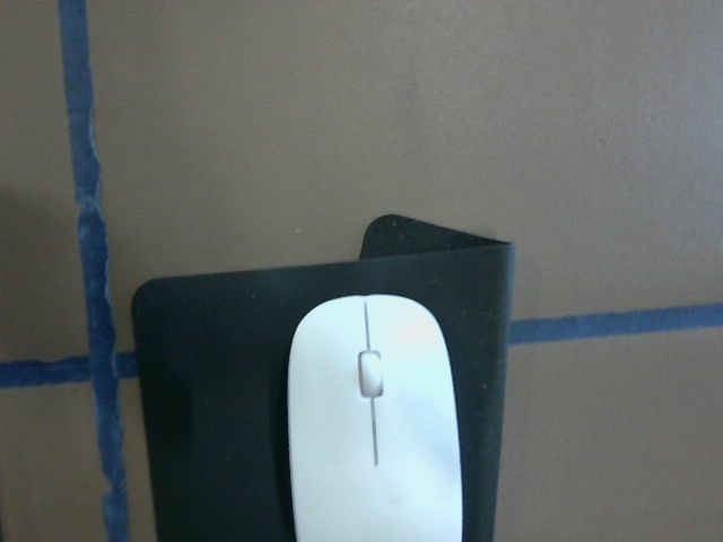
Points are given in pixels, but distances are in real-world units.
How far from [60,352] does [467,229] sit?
0.525 ft

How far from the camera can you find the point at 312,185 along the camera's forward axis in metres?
0.202

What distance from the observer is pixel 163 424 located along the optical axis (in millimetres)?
193

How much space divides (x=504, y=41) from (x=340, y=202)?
0.092 meters

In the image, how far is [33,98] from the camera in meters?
0.189

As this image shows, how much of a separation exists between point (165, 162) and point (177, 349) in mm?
69

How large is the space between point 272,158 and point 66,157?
74 mm

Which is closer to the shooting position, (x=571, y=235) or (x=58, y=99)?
(x=58, y=99)

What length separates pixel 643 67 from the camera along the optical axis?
217 millimetres

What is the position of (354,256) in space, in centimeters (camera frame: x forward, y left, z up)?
(20.5, 0.3, 0.7)

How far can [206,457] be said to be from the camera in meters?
0.194

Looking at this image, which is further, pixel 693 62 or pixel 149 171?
pixel 693 62

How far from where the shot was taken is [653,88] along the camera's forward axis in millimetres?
217

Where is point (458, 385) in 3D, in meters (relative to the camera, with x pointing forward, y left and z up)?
(0.201, -0.037, -0.043)

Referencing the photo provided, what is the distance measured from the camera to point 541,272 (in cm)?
21.3

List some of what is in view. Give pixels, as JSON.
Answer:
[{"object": "mouse", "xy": [373, 419]}]

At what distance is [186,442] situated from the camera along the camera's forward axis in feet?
0.636
